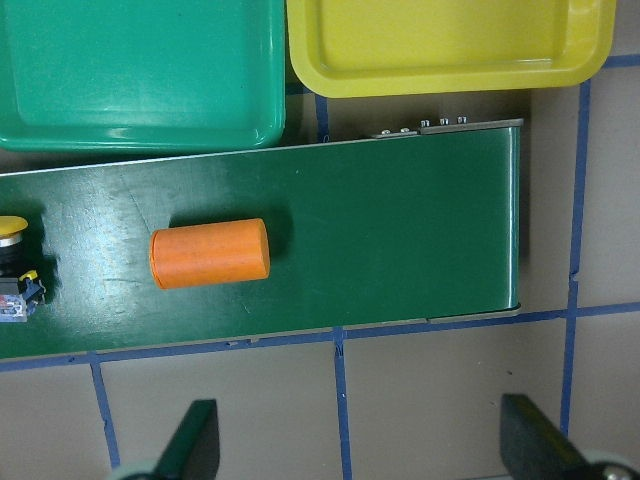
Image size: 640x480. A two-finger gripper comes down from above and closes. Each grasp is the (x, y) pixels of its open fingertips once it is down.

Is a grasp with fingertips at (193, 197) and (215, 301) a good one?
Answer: Yes

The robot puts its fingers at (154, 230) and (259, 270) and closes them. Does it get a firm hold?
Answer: No

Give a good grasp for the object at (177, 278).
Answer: [[207, 208], [221, 289]]

